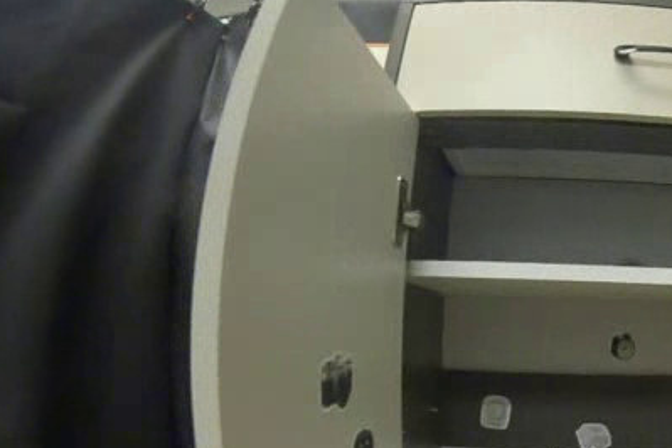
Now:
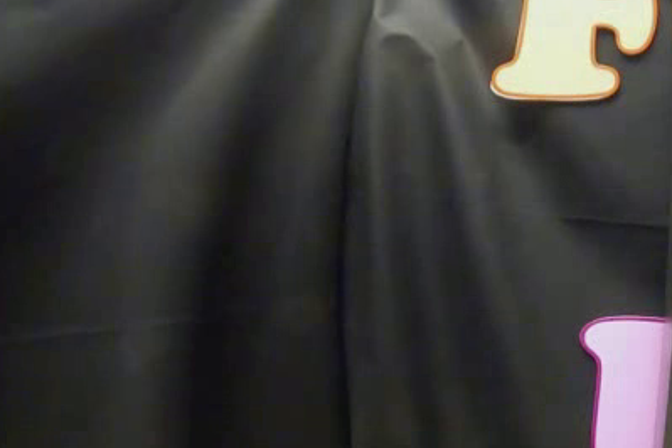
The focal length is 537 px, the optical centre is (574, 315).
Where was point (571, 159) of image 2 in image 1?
hidden
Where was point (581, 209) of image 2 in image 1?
hidden
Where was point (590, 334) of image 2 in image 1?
hidden
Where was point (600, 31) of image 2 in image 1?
hidden
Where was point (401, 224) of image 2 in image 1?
hidden
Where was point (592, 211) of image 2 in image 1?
hidden
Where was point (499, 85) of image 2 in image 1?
hidden
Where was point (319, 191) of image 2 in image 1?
[146, 286]
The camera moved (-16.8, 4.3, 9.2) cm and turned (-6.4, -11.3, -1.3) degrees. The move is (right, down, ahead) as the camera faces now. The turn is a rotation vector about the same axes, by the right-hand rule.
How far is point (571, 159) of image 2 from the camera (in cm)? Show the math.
Same point in image 1: hidden, so can't triangulate
Depth by eye ~ 66.1 cm
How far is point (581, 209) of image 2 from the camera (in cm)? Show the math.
Same point in image 1: hidden, so can't triangulate
Depth by eye ~ 66.7 cm
